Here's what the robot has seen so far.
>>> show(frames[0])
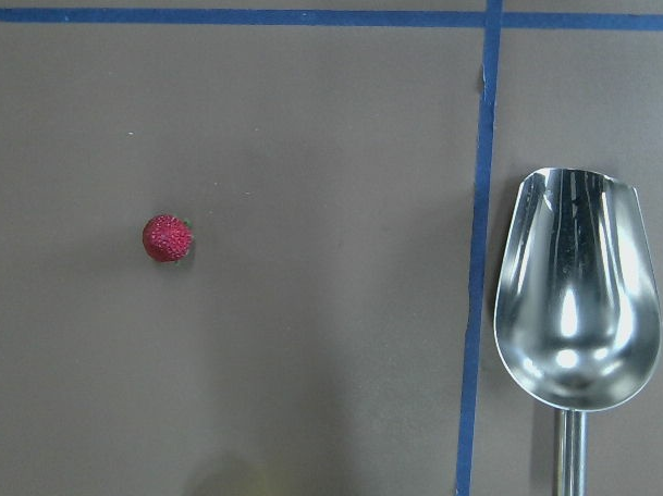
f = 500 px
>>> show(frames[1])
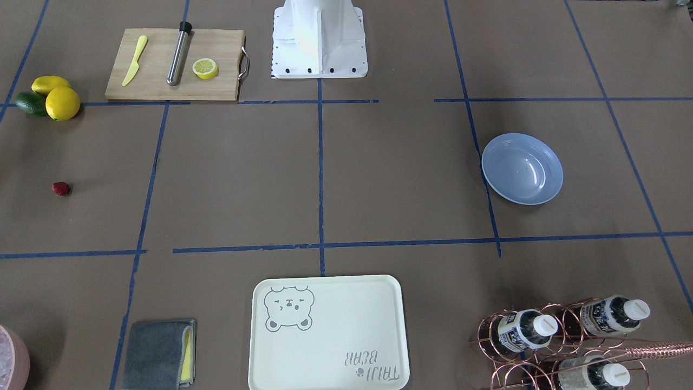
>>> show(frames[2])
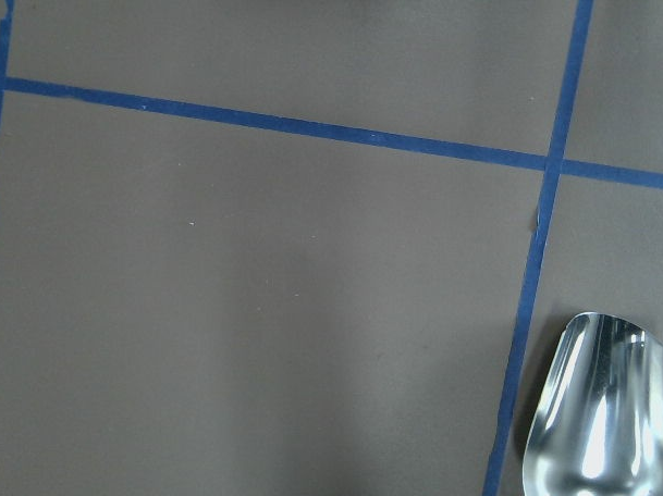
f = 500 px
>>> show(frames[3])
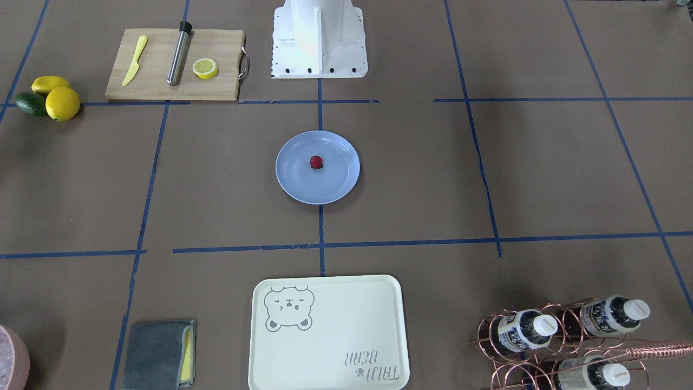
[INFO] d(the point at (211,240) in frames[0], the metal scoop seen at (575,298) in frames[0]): 9.6 inches
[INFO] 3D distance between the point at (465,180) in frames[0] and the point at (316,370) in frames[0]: 6.5 inches
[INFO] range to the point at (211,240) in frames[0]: 13.8 inches
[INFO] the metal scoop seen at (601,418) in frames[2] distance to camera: 13.1 inches
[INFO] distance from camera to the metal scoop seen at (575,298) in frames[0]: 12.6 inches
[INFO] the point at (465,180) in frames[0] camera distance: 13.1 inches
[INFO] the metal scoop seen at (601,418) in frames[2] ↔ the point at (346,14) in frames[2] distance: 12.7 inches
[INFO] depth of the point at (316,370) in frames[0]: 13.9 inches
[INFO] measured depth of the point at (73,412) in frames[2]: 15.0 inches
